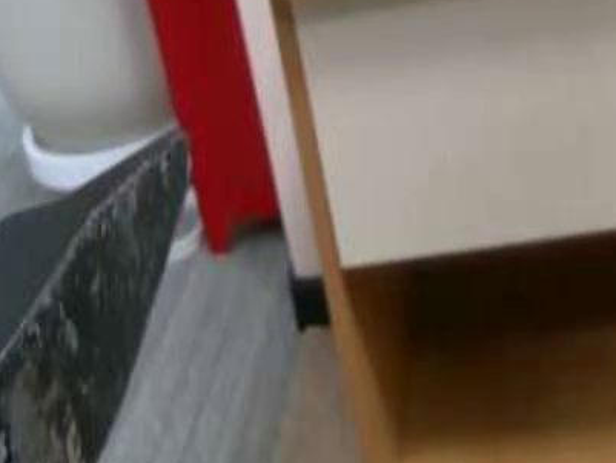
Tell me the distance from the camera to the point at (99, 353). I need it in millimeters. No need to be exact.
The distance between the lens and the point at (99, 353) is 101 mm.

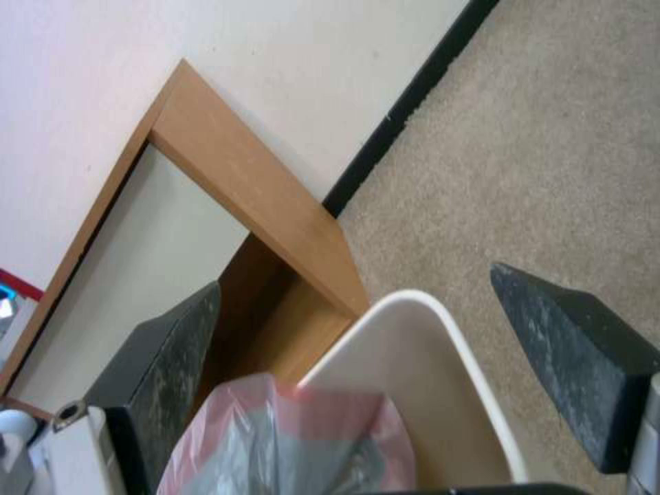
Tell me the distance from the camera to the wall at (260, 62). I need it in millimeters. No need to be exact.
The distance between the lens and the wall at (260, 62) is 684 mm.

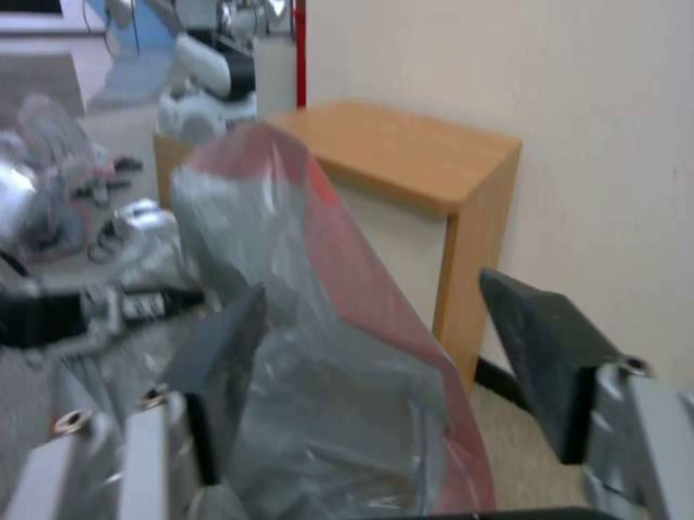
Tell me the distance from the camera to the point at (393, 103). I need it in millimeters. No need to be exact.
The distance between the lens and the point at (393, 103) is 769 mm.

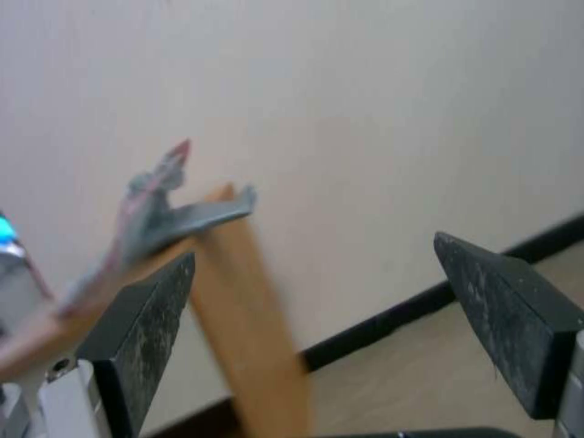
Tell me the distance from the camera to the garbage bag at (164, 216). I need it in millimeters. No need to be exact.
The distance between the lens and the garbage bag at (164, 216) is 429 mm.

